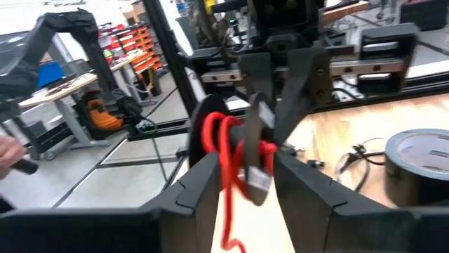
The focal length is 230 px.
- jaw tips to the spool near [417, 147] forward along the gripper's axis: 8 inches.
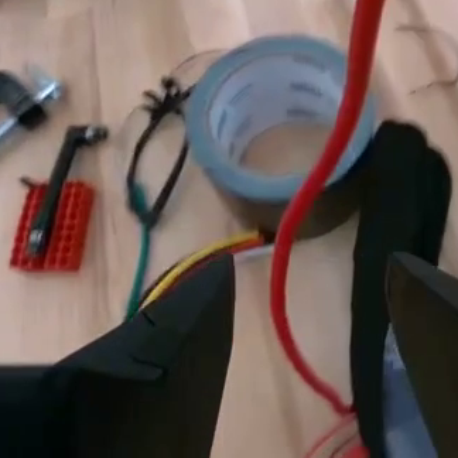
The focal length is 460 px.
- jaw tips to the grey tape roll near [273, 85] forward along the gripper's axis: 8 inches.
